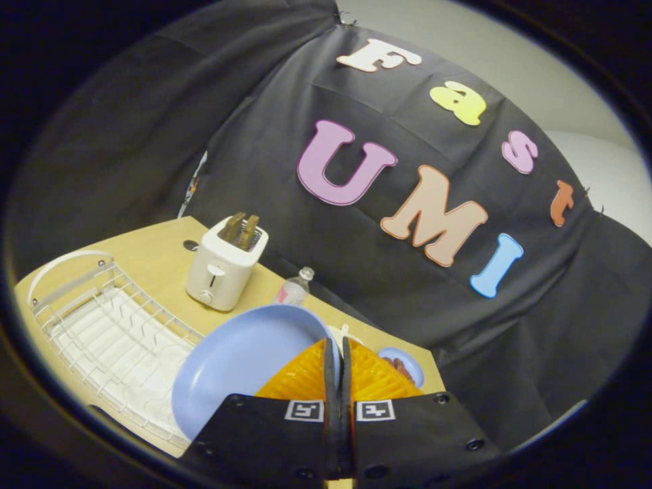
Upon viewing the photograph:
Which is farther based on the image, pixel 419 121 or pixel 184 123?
pixel 419 121

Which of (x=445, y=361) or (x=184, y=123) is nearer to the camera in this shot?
(x=184, y=123)

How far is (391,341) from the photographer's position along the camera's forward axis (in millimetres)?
718

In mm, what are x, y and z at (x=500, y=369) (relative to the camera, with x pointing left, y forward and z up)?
(-841, 654, -693)

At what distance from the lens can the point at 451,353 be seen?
82.2 cm

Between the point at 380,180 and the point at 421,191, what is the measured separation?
0.157 m

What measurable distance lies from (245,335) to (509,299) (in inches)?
41.38

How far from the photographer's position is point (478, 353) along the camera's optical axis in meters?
0.797

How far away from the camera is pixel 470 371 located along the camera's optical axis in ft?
2.597

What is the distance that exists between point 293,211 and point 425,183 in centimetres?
50.7

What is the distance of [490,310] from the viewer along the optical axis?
746 millimetres

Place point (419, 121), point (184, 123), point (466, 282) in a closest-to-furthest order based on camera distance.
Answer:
point (184, 123), point (419, 121), point (466, 282)

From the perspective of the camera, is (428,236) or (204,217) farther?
(204,217)

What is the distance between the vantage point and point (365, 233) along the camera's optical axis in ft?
2.647

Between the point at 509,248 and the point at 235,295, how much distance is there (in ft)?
3.387

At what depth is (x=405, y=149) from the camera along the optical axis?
2.333 feet

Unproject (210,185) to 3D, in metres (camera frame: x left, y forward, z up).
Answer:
(0.487, 0.820, 0.290)

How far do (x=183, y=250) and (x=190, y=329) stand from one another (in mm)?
388

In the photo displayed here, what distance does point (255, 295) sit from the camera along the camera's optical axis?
1.966ft

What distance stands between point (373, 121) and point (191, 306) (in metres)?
0.886

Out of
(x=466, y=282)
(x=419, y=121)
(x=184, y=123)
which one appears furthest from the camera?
(x=466, y=282)

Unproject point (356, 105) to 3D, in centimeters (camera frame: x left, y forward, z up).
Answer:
(-10.4, 68.9, 61.3)

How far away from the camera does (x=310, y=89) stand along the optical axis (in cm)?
67.9
